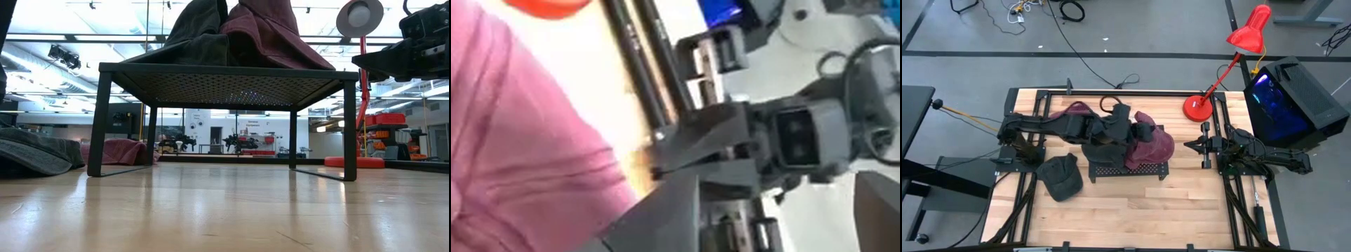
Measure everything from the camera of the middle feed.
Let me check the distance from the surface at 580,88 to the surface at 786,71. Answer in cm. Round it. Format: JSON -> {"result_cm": 214}
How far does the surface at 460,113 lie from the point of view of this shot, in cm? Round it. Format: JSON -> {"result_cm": 15}
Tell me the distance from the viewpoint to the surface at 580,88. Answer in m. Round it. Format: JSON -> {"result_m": 0.57}
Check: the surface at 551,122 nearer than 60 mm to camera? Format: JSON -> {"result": false}
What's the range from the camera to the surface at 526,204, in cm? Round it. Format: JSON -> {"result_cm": 16}
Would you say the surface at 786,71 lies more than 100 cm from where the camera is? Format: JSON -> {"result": true}
